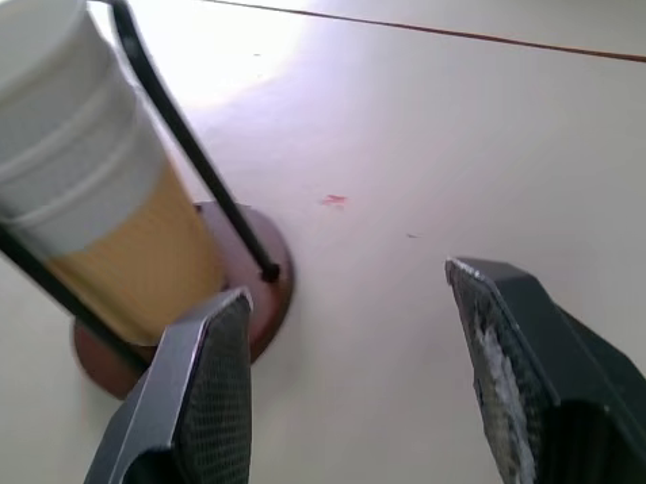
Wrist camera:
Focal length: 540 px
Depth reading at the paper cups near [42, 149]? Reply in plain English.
Somewhere near 0.135 metres.
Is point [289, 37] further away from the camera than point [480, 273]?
yes
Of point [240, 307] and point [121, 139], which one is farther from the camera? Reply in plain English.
Point [121, 139], I'd say.
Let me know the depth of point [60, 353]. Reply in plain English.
Roughly 0.229 metres.
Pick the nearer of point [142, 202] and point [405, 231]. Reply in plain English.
It's point [142, 202].
